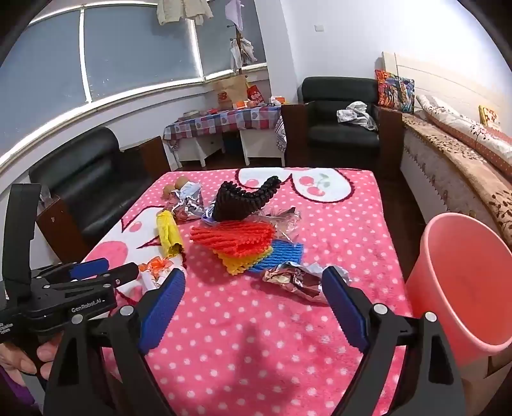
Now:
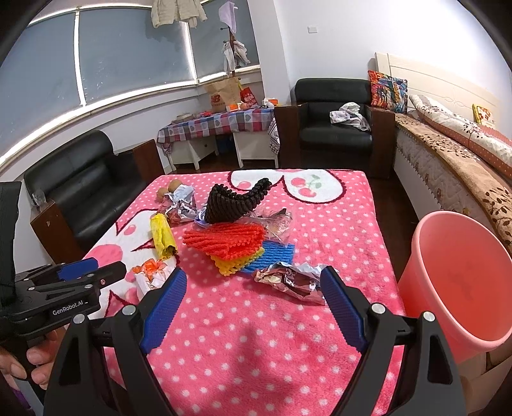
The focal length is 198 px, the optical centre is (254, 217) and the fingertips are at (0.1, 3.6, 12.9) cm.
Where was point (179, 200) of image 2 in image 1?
[186, 198]
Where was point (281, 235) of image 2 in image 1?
[289, 234]
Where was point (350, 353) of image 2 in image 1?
[357, 355]
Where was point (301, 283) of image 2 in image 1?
[310, 284]
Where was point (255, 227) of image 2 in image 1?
[265, 226]
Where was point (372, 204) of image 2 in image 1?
[380, 205]
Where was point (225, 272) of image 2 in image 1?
[233, 271]
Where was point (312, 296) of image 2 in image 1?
[321, 297]
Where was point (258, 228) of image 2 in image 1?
[268, 227]
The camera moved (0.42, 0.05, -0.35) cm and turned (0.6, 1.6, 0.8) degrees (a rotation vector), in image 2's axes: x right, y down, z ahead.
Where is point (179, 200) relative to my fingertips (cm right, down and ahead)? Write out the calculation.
In image 1: (186, 198)
Lens distortion: small
With the camera's turn undone = (186, 198) rotated by (-0.6, -1.6, -0.8) degrees = (180, 201)
Parallax in x = 180 - 179 = 1 px, too small to triangulate
Depth by eye ≈ 32.9 cm
Right of the camera ≈ -13.3 cm
Down from the camera ≈ -2.9 cm
From the fingertips = (right, down, depth) - fingertips = (-13.3, -2.9, 32.9) - (0.1, 3.6, 12.9) = (-13.4, -6.5, 20.0) cm
Would closing now pinch that exact spot? no
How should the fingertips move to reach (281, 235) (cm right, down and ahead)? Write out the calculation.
In image 1: (289, 234)
Lens distortion: small
With the camera's turn undone = (289, 234) rotated by (-0.6, -1.6, -0.8) degrees = (284, 236)
Parallax in x = 284 - 281 = 3 px, too small to triangulate
Depth by eye ≈ 25.6 cm
Right of the camera = (x - centre x) · depth / focal length = (281 - 254) · 25.6 / 198 = 3.5 cm
Down from the camera = (y - centre y) · depth / focal length = (235 - 217) · 25.6 / 198 = 2.3 cm
From the fingertips = (right, down, depth) - fingertips = (3.5, 2.3, 25.6) - (0.1, 3.6, 12.9) = (3.4, -1.3, 12.7) cm
Would closing now pinch that exact spot? no
